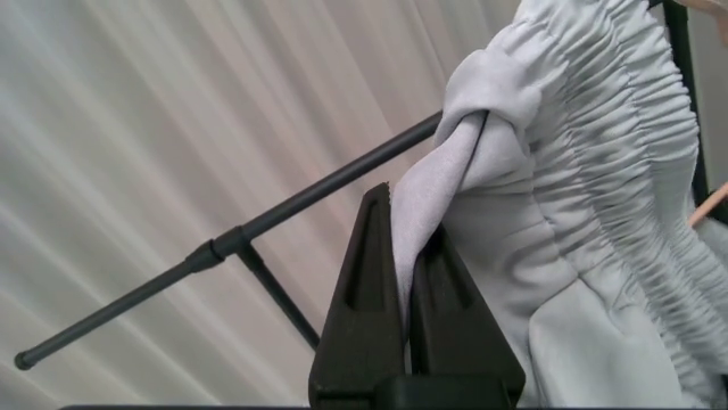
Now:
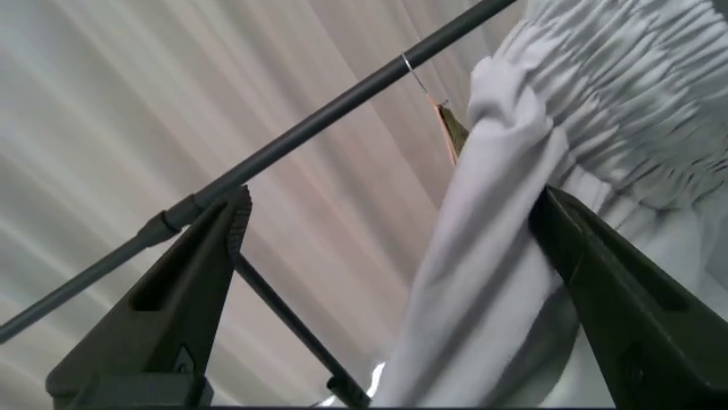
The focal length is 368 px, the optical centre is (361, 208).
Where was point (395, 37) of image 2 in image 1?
[420, 80]
